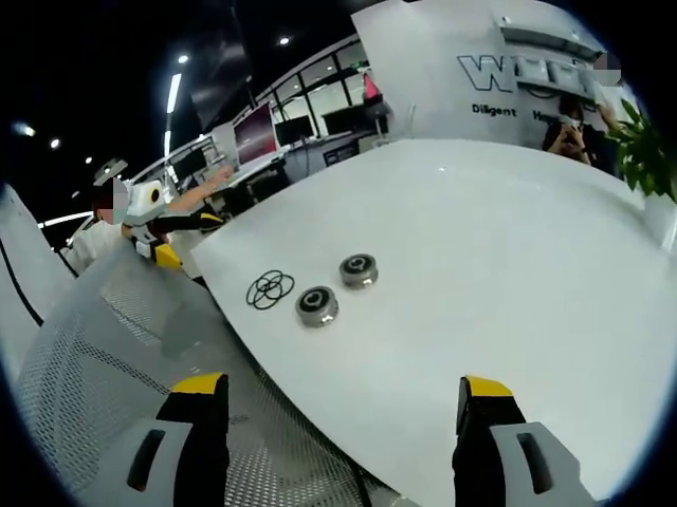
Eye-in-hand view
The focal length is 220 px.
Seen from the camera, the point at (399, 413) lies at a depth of 12.9cm.
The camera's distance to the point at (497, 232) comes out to 24.8cm.
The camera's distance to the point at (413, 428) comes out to 11.7cm.
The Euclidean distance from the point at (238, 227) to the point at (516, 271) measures 59.5cm.
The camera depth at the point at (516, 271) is 19.0cm.
